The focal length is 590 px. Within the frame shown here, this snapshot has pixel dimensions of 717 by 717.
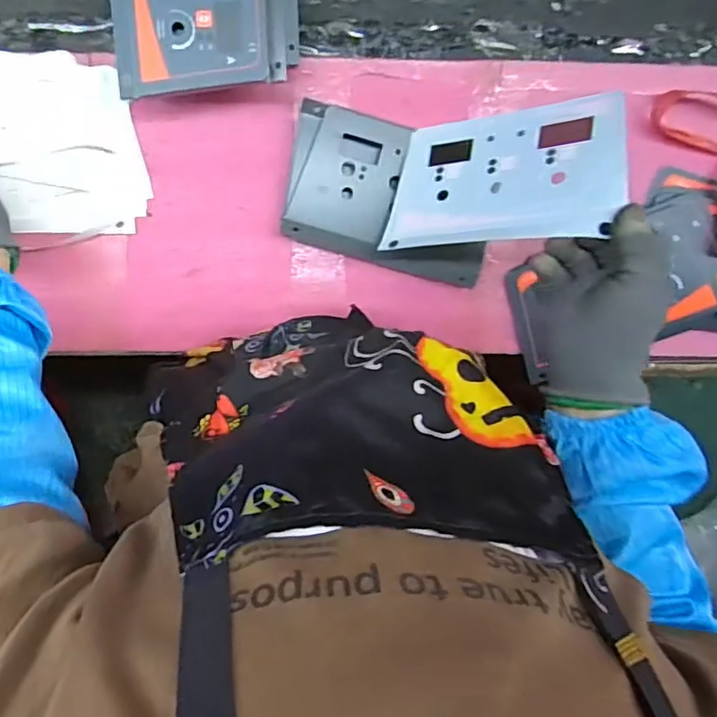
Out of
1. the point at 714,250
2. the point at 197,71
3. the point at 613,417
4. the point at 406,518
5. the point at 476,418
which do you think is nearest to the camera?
the point at 406,518

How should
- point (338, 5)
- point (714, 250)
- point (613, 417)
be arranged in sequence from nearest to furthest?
point (613, 417)
point (338, 5)
point (714, 250)

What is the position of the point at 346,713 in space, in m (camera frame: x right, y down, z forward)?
(-0.005, 0.109, 0.186)

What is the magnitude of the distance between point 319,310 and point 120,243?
20.9 centimetres

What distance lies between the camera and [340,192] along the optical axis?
56.4cm

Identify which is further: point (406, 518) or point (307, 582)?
point (406, 518)

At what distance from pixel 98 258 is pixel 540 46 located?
1.561ft

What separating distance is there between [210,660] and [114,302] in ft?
1.476

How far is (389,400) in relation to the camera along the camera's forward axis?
335 millimetres

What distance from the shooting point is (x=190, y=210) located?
0.562 m

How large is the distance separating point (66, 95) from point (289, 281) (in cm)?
27.3

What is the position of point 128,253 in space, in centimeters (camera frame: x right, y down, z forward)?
(-23.0, -10.5, 56.1)

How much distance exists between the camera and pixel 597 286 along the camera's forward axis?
445mm

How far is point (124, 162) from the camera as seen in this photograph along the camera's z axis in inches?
21.05

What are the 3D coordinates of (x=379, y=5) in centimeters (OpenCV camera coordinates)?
(1.6, -33.7, 56.2)

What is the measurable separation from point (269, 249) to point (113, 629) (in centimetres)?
41.5

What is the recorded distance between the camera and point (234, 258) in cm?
57.8

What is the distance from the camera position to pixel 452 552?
0.254 metres

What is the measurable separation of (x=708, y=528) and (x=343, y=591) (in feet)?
1.927

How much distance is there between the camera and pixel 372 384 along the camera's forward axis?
1.105 ft

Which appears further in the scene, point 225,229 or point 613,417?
point 225,229

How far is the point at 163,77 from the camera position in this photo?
47.1 cm

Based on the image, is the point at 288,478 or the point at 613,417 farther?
the point at 613,417
